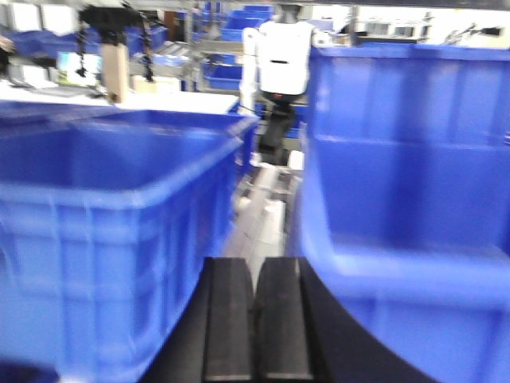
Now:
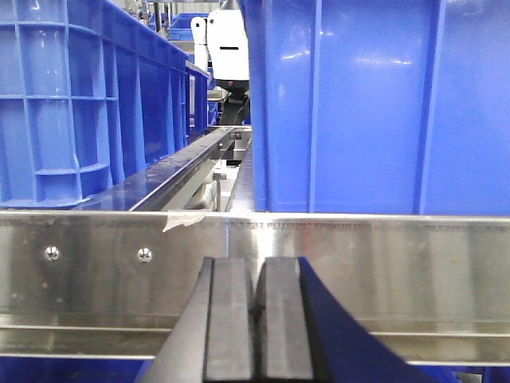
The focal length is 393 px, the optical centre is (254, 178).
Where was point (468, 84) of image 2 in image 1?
out of view
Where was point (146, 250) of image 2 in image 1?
out of view
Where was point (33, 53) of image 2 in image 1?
[102, 257]
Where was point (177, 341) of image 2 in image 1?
on the gripper
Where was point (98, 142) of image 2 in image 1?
[152, 312]
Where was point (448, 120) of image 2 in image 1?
out of view
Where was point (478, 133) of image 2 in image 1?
out of view
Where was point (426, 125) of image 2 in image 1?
out of view
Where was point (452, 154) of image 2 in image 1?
out of view
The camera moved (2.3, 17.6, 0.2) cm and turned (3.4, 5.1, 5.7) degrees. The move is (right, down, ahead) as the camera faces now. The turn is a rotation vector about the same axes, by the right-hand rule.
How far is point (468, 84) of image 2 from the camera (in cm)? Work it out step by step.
Match in image 1: out of view, so can't triangulate
Depth ≈ 23.1 cm
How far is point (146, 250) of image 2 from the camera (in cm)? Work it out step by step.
Match in image 1: out of view, so can't triangulate
Depth ≈ 24.3 cm
